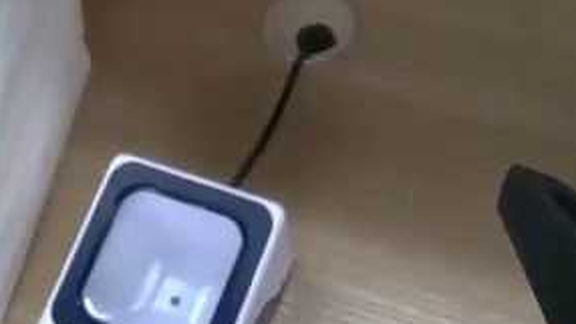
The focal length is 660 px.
Prompt: Depth reading at the scanner near (158, 294)? Tell me briefly.
Response: Estimated at 32.3 centimetres.

Prompt: I want to know how far the point at (176, 147) is from the camera. Tell me briefly.
Response: Its depth is about 44.6 centimetres.

Prompt: If I'm looking through this camera, how far away is the point at (111, 121)? Tell me briefly.
Response: That's 45.6 centimetres.

Prompt: Which is nearer to us in this shot, the point at (97, 13) or the point at (351, 232)? Tell me briefly.
Response: That's the point at (351, 232).

